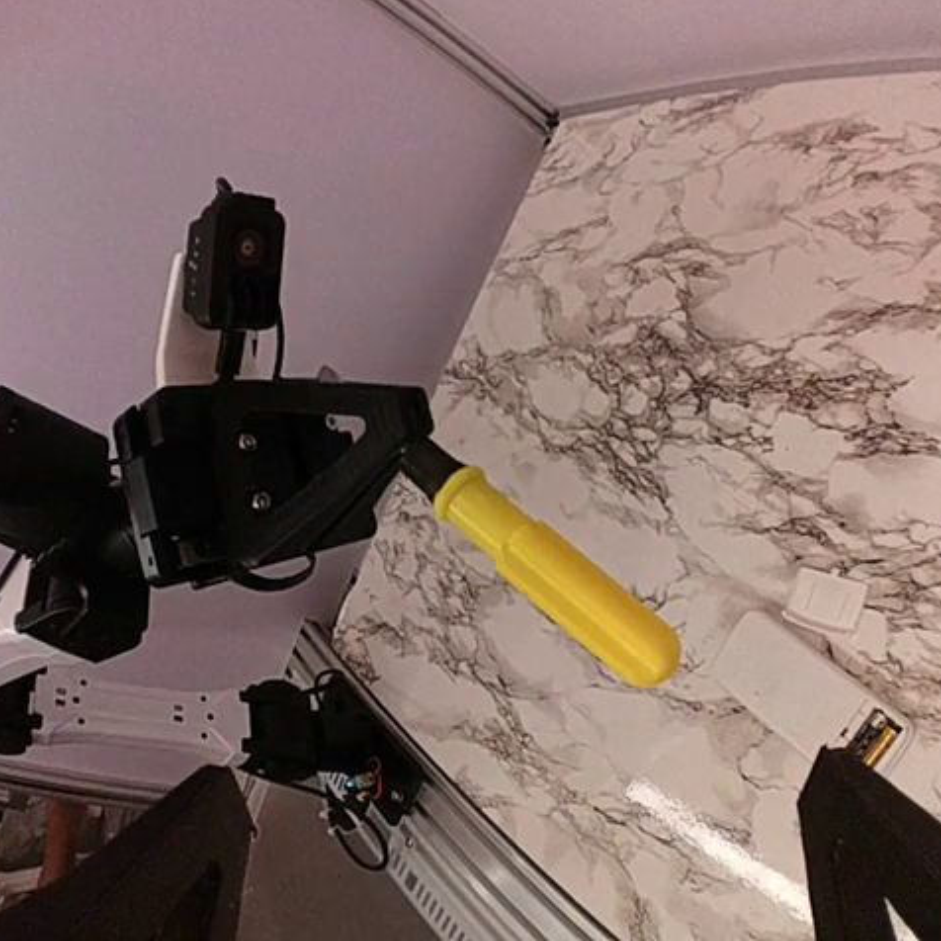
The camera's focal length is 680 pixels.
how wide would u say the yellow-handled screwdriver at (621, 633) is The span of the yellow-handled screwdriver at (621, 633) from edge to edge is 1.8 cm.
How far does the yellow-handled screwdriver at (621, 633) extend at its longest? Along its longest axis, the yellow-handled screwdriver at (621, 633) measures 9.9 cm.
